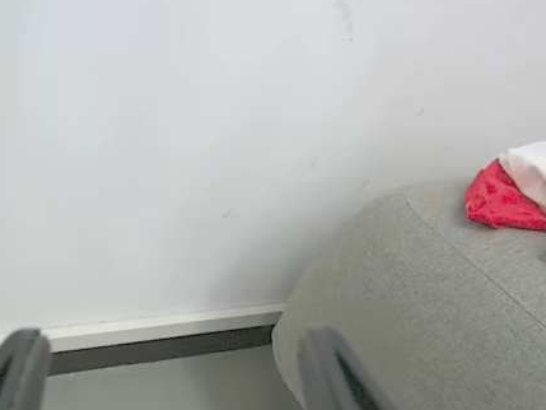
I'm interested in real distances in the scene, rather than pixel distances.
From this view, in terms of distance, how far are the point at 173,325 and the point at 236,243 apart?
12.2cm

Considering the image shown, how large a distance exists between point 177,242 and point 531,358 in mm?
352

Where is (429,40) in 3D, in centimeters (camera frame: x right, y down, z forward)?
(15.4, -16.4, 69.6)

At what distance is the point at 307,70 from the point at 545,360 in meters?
0.331

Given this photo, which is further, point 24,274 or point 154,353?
point 154,353

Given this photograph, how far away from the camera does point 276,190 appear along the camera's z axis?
0.699 metres

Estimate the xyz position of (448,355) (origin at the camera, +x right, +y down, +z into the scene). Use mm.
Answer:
(135, 118, 502)

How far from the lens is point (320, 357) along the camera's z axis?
94mm

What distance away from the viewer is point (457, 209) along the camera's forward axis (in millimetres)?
579

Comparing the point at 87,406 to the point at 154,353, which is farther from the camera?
the point at 154,353

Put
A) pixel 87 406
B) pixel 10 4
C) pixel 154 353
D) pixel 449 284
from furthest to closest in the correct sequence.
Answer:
pixel 154 353 > pixel 87 406 > pixel 449 284 > pixel 10 4

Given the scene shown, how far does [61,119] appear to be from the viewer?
0.513m

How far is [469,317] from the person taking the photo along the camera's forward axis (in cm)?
50.5

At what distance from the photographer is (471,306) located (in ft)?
1.667

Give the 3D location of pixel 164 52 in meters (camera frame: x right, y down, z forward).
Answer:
(-0.091, -0.126, 0.535)

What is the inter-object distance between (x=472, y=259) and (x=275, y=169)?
0.233m

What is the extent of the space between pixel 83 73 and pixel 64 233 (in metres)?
0.159

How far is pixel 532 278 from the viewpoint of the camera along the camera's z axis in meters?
0.512

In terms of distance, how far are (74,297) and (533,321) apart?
42.1 centimetres

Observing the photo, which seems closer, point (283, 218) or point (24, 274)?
point (24, 274)

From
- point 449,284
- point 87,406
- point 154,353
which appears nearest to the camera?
point 449,284

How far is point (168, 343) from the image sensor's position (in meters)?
0.743

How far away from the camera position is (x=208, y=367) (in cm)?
77.7
